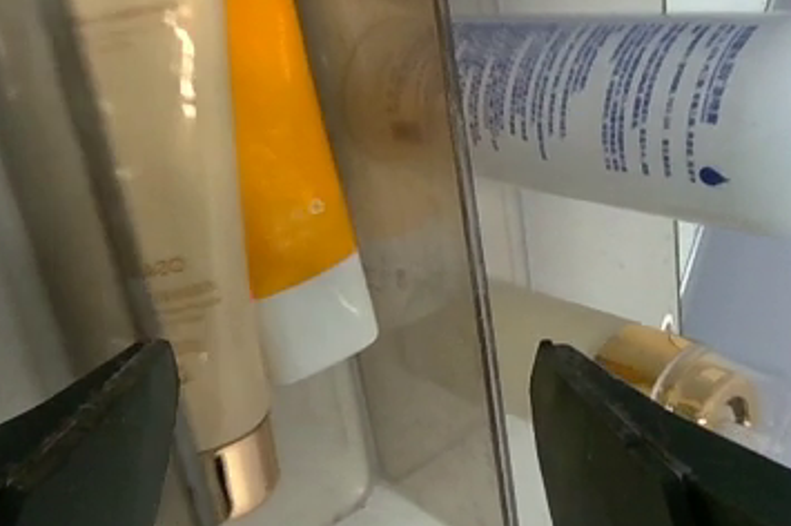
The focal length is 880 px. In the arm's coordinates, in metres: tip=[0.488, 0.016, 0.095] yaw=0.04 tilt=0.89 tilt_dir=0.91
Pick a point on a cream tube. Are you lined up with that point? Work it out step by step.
Cream tube: at (161, 172)
Spot straight below the gripper: (203, 290)
Gap right in the image ≈ -0.007 m
Gap up in the image ≈ 0.026 m
Image right, in the arm's axes = (cos(yaw), sin(yaw)) = (cos(0.04), sin(0.04)) = (0.999, 0.040)
Image up, in the arm's axes = (-sin(yaw), cos(yaw)) = (-0.040, 0.999)
Move = gap right × image right + gap up × image up = -0.007 × (0.999, 0.040) + 0.026 × (-0.040, 0.999) = (-0.008, 0.026) m
Goal = tip + move = (0.488, 0.016) + (-0.008, 0.026) = (0.480, 0.042) m
Length of the move = √((-0.008)² + 0.026²) = 0.027 m
Lined up (within 0.02 m)? 0.027 ≥ 0.02, so no
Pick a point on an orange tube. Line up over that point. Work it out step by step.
Orange tube: at (286, 139)
Spot straight below the gripper: (203, 290)
Gap right in the image ≈ 0.028 m
Gap up in the image ≈ 0.030 m
Image right, in the arm's axes = (cos(yaw), sin(yaw)) = (cos(0.04), sin(0.04)) = (0.999, 0.040)
Image up, in the arm's axes = (-sin(yaw), cos(yaw)) = (-0.040, 0.999)
Move = gap right × image right + gap up × image up = 0.028 × (0.999, 0.040) + 0.030 × (-0.040, 0.999) = (0.027, 0.031) m
Goal = tip + move = (0.488, 0.016) + (0.027, 0.031) = (0.515, 0.047) m
Length of the move = √(0.027² + 0.031²) = 0.041 m
Lined up before the move (within 0.02 m)? 0.041 ≥ 0.02, so no
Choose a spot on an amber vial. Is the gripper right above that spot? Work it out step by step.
Amber vial: at (687, 380)
Spot straight below the gripper: (203, 290)
Gap right in the image ≈ 0.095 m
Gap up in the image ≈ -0.027 m
Image right, in the arm's axes = (cos(yaw), sin(yaw)) = (cos(0.04), sin(0.04)) = (0.999, 0.040)
Image up, in the arm's axes = (-sin(yaw), cos(yaw)) = (-0.040, 0.999)
Move = gap right × image right + gap up × image up = 0.095 × (0.999, 0.040) + (-0.027) × (-0.040, 0.999) = (0.096, -0.023) m
Goal = tip + move = (0.488, 0.016) + (0.096, -0.023) = (0.584, -0.007) m
Length of the move = √(0.096² + (-0.023)²) = 0.099 m
Lined up (within 0.02 m)? 0.099 ≥ 0.02, so no
